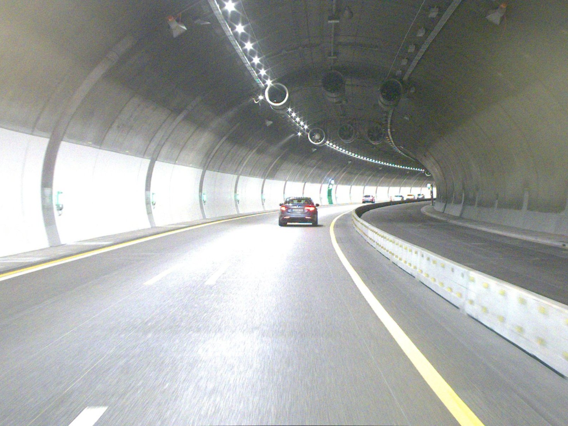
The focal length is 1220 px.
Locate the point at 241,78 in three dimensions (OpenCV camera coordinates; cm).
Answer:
(-196, -613, 5579)

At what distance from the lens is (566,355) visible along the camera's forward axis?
10243 millimetres

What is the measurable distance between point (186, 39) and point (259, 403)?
102ft

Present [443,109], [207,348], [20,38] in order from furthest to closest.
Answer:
1. [443,109]
2. [20,38]
3. [207,348]

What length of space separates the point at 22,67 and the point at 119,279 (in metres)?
7.55

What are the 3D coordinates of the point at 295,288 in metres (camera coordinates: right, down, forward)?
(0.18, 1.20, 19.39)

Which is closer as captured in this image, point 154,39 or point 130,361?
point 130,361

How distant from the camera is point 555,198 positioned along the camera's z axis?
4934 cm

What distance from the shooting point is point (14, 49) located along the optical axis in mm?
25157

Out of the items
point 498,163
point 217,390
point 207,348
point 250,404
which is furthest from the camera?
point 498,163

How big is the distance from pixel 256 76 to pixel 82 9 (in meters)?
31.1

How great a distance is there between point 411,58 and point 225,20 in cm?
1799

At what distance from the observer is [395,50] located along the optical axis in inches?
2145

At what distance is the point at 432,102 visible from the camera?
2803 inches

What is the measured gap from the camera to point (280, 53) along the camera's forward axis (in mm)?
54923

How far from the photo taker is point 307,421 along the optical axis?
8111mm

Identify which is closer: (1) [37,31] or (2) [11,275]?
(2) [11,275]

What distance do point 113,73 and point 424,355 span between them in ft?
82.3

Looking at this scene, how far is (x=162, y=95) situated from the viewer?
44615 millimetres

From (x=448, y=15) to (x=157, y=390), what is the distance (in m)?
33.3

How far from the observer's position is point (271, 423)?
803 centimetres

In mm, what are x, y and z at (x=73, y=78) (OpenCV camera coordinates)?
(-5427, -3447, 31449)
